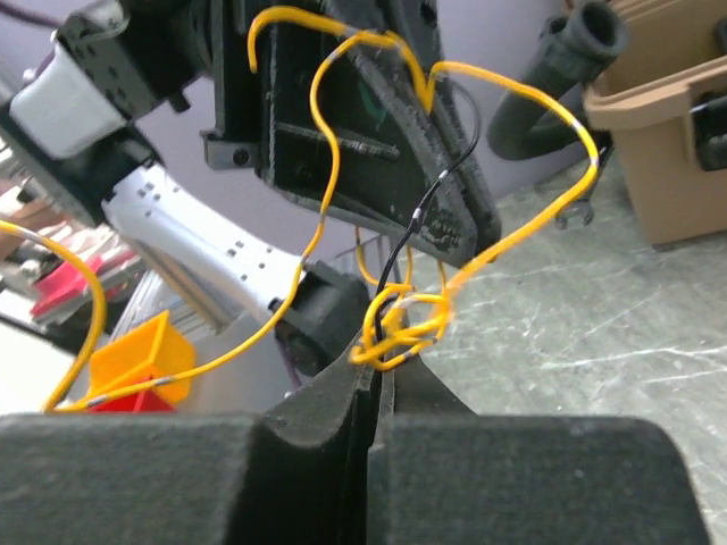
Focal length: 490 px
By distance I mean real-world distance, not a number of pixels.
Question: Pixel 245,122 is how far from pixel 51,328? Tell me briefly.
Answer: 1.638 m

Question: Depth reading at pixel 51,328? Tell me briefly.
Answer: 1.539 m or so.

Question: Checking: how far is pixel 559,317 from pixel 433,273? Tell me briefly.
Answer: Looks like 0.197 m.

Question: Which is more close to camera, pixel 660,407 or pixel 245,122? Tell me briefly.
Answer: Pixel 245,122 is nearer the lens.

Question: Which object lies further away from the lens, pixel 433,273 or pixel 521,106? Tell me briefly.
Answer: Pixel 433,273 is deeper.

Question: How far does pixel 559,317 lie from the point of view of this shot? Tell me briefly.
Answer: Around 0.469 m.

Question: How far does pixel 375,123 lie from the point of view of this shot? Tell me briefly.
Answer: The camera is 0.144 m from pixel 375,123.

